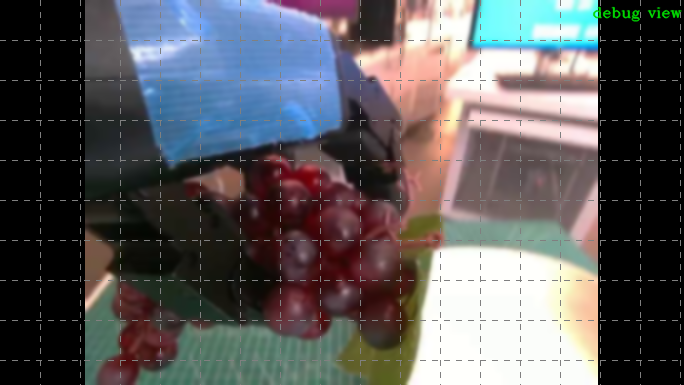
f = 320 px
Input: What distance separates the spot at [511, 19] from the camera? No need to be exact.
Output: 101 cm.
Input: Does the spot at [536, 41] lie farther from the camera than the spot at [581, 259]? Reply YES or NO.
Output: YES.
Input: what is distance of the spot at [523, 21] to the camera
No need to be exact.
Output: 100 cm.
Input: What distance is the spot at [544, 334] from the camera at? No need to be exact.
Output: 31 cm.
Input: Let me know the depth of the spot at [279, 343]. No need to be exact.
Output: 29 cm.
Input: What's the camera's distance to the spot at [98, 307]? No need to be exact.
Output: 32 cm.
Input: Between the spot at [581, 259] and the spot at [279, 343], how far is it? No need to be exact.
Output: 39 cm.
